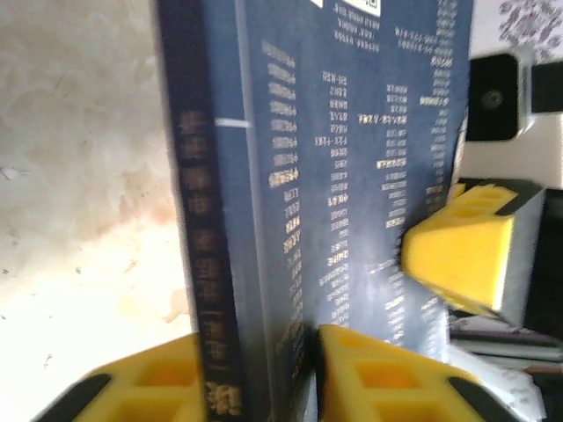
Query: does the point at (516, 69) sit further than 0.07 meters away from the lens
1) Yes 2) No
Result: 1
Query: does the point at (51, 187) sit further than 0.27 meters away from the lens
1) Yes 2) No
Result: 2
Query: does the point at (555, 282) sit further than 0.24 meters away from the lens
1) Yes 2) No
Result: 2
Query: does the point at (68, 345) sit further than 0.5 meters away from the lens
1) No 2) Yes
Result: 1
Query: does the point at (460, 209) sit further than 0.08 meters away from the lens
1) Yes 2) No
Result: 1
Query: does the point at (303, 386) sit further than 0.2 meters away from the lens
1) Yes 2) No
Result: 2
